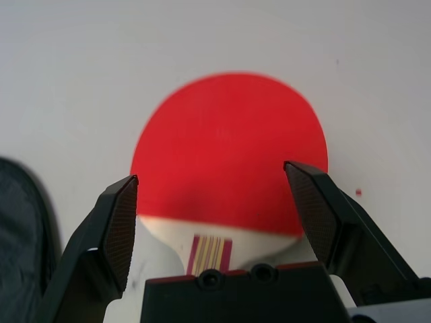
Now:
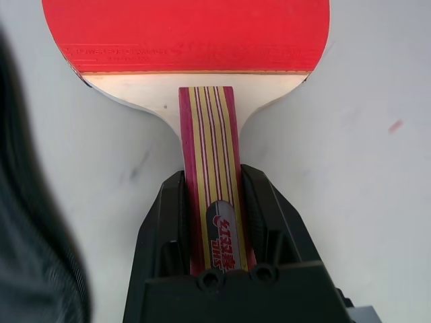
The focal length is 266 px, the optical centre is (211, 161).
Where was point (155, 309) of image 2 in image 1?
on the gripper
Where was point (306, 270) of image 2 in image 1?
on the gripper
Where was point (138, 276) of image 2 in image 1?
on the gripper
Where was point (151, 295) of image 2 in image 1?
on the gripper
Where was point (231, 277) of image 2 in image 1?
on the gripper
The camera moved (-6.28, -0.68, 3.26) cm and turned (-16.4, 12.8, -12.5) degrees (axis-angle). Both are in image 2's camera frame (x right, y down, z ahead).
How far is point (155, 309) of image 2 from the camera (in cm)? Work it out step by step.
In image 1: it moves with the camera, so can't triangulate
Depth ≈ 6.0 cm
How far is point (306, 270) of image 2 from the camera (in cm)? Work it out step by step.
In image 1: it moves with the camera, so can't triangulate
Depth ≈ 6.7 cm
